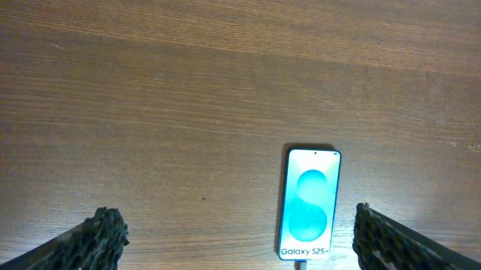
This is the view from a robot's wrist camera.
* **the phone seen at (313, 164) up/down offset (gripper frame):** down 0.11m
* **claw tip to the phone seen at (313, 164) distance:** 0.25m
